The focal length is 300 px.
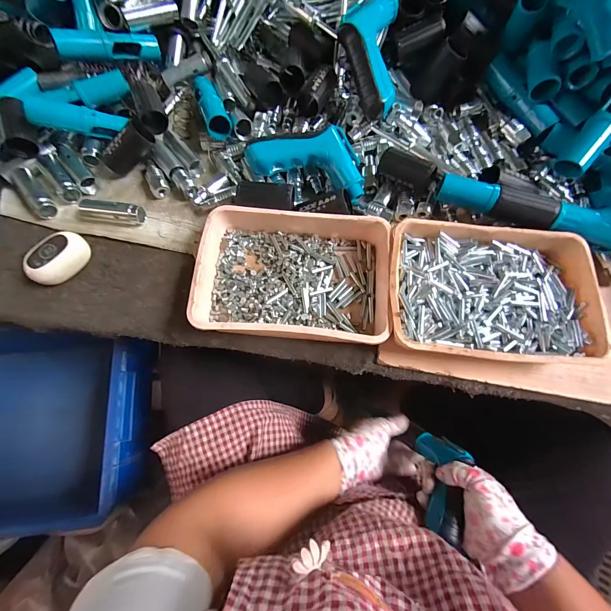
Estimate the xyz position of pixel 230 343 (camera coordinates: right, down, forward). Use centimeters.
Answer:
(-8.2, 4.1, 33.1)

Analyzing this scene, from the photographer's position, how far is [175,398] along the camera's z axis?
457mm

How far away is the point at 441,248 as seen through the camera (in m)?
0.333

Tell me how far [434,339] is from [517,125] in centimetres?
32.4

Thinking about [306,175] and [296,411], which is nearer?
[306,175]

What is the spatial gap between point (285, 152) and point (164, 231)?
0.578 ft

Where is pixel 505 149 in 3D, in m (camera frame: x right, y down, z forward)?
(0.268, -0.208, 0.405)

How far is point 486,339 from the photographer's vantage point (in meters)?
0.292

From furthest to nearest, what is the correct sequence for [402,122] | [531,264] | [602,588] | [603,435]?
[602,588] → [603,435] → [402,122] → [531,264]

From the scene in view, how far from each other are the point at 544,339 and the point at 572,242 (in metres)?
0.117

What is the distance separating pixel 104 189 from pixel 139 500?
0.548 metres

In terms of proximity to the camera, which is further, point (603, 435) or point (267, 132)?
point (603, 435)

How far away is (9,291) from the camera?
34.5cm

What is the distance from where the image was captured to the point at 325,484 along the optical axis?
383 millimetres

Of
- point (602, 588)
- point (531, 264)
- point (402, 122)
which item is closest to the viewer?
point (531, 264)

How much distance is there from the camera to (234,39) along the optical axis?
0.439 meters

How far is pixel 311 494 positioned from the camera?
0.369 m

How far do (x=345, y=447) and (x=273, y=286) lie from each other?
247 millimetres

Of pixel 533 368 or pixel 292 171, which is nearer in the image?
pixel 533 368

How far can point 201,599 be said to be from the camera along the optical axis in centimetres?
23.8

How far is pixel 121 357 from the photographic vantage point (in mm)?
472

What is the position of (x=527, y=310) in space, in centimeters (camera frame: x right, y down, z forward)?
(22.7, 0.5, 30.9)

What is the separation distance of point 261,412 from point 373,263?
0.892 ft
